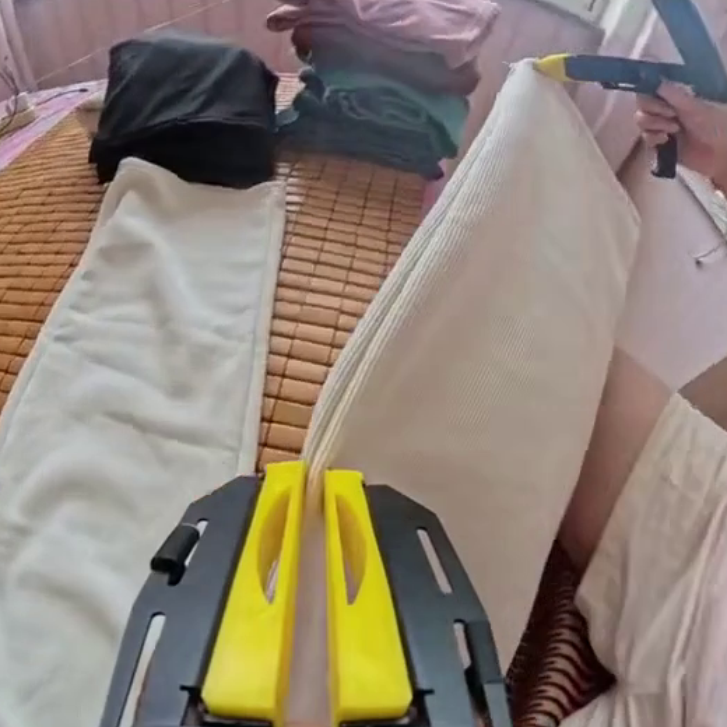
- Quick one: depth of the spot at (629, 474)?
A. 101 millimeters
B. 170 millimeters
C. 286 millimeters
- C
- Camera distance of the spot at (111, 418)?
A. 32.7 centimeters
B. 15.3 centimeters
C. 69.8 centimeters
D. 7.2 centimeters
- A
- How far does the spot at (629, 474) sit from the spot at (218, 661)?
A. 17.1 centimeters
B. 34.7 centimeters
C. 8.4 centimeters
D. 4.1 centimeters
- B
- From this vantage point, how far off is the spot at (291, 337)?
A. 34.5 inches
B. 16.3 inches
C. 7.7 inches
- B
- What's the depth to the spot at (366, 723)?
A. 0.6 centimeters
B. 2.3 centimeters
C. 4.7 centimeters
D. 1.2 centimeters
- C
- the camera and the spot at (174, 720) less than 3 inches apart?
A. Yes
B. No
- A
